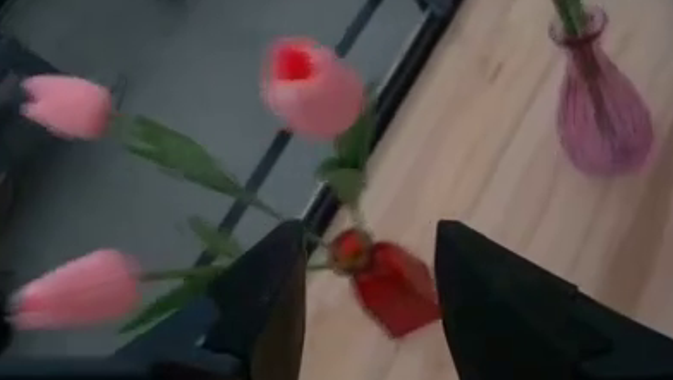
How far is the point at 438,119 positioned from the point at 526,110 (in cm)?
8.5

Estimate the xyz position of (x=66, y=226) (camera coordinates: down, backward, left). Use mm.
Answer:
(152, -2348, 1150)

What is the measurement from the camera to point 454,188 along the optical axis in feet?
1.674

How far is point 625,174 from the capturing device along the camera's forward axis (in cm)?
43.9

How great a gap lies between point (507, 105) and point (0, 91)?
121.63 inches

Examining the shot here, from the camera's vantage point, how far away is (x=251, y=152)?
2.010 m

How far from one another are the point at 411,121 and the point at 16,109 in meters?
2.999

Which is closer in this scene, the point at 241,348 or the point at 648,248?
the point at 241,348

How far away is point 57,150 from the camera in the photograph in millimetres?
2699

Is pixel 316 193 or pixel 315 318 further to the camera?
pixel 316 193

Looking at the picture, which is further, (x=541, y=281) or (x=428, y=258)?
(x=428, y=258)

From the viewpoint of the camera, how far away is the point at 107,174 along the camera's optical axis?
2394mm

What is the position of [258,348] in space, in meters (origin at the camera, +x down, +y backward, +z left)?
(0.018, -0.066, 0.009)

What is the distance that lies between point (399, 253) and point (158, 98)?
2292mm

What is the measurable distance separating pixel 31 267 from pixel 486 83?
230.7cm

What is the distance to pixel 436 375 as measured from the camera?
0.439 metres

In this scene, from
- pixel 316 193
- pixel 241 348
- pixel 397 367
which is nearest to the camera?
pixel 241 348

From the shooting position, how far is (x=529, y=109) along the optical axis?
509 mm

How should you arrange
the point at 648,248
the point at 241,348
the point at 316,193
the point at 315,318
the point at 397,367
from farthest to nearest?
the point at 316,193
the point at 315,318
the point at 397,367
the point at 648,248
the point at 241,348

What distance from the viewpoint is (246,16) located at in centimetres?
247.0

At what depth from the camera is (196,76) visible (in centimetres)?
243.2

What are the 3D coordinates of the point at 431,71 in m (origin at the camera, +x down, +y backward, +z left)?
(-0.127, -0.591, -0.102)

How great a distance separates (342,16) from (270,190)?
76.4 cm
